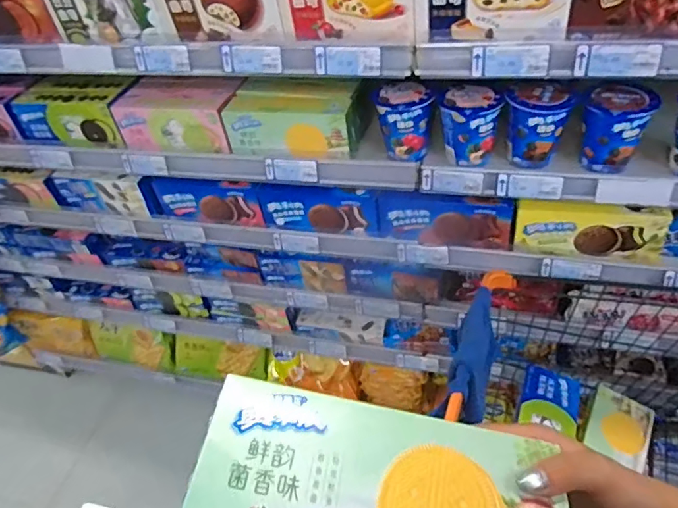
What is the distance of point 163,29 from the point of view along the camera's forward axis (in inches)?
30.26

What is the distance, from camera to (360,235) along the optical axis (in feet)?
3.221

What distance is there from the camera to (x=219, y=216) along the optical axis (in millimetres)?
1051

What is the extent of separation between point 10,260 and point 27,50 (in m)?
0.751

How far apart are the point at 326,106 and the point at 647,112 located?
0.457m

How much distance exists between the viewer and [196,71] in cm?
78.7

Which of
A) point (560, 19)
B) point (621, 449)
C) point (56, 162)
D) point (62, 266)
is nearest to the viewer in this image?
point (560, 19)

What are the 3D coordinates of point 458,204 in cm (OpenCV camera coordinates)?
(20.2, -8.5, 87.3)

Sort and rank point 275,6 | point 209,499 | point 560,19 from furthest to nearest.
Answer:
point 275,6
point 560,19
point 209,499

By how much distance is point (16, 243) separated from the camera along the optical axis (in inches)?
52.78

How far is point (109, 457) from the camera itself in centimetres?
169.9

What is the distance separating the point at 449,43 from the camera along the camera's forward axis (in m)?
0.668

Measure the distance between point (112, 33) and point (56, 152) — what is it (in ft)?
1.164

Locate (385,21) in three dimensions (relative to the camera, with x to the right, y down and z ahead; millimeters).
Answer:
(62, -311, 678)

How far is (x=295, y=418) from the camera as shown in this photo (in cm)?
31.6

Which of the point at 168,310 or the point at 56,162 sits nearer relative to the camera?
the point at 56,162

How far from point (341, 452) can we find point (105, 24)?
0.764 m

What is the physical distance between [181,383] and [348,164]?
3.207ft

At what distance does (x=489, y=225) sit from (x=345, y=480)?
0.664m

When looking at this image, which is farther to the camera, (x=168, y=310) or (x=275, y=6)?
(x=168, y=310)

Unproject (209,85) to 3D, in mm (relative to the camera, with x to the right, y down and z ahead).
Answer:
(-242, -316, 957)

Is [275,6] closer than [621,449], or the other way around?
[275,6]

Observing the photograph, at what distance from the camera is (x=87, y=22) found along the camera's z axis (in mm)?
796
